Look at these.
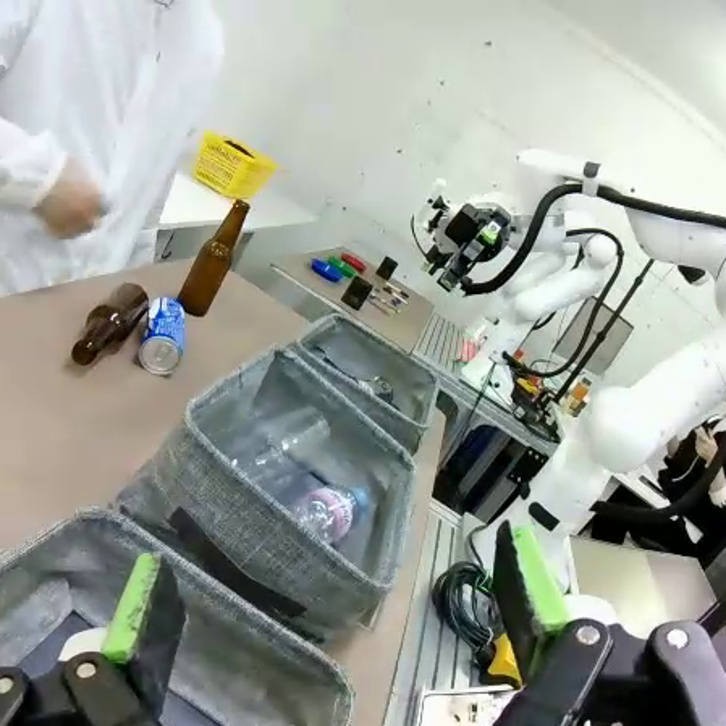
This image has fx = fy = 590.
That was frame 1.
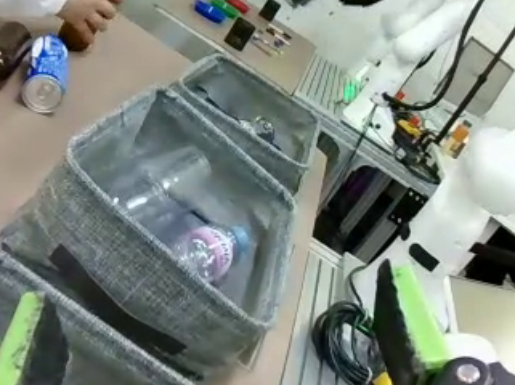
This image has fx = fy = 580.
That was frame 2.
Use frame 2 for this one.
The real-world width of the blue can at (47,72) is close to 5 centimeters.
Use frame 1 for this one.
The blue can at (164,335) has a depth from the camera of 69 centimeters.
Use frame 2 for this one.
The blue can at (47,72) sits 69 centimeters from the camera.
